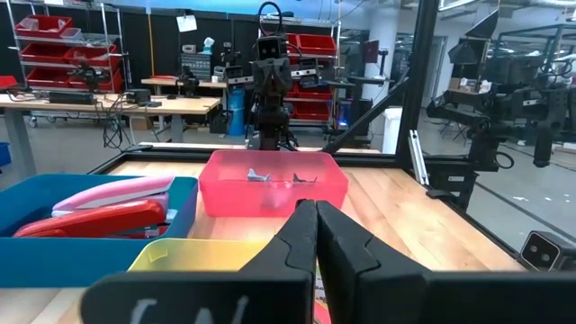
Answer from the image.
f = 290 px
Operator: What distance separates the spot at pixel [162, 59] from the camera? Tell me briefly.
Robot: 4.48 m or so.
Operator: Distance, the spot at pixel [326, 38] to the spot at pixel [359, 84]? Tell me briefly.
Robot: The distance is about 1.07 m.
Operator: The spot at pixel [326, 38]: more than 10 m from the lens or not? True or false?
Robot: False.
Operator: please estimate depth for the spot at pixel [308, 184]
Tell me briefly.
Robot: Estimated at 0.48 m.
